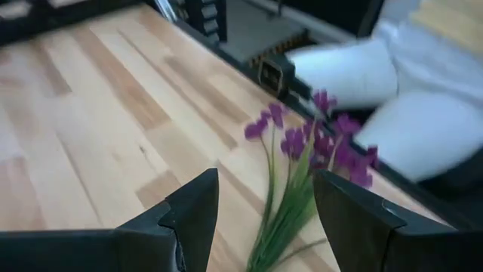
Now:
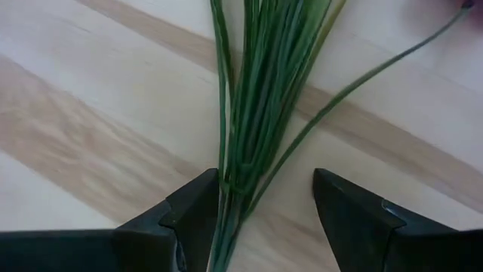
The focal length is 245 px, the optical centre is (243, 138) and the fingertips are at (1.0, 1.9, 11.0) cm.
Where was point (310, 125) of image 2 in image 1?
[294, 253]
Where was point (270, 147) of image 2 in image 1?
[277, 252]
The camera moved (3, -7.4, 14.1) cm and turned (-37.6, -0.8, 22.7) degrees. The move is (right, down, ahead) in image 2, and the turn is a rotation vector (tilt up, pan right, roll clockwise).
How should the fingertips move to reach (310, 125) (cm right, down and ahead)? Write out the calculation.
Match in image 1: (294, 253)
Lens distortion: small
Without the rotation = (294, 253) rotated by (37.6, 0.8, -22.7) degrees = (302, 60)
Parallax in y = 60 − 125 = -65 px
Pixels from centre = 60 − 138 = -78 px
Depth = (focal length × move down − pixels from centre × move ahead) / parallax = (245 × (-7.4) − (-78) × 14.1) / (-65) = (-1813 − (-1099.8)) / (-65) = -713.2 / (-65) = 11.0 cm
Right of the camera = (x − centre x) × depth / focal length = (310 − 243) × 11.0 / 245 = 3.0 cm
Down from the camera = (y − centre y) × depth / focal length = (125 − 138) × 11.0 / 245 = -0.6 cm
From the fingertips = (right, down, depth) − fingertips = (3.0, -0.6, 11.0) − (1.0, 1.9, 11.0) = (2.0, -2.5, 0.0) cm
Is that point where the fingertips would close? no
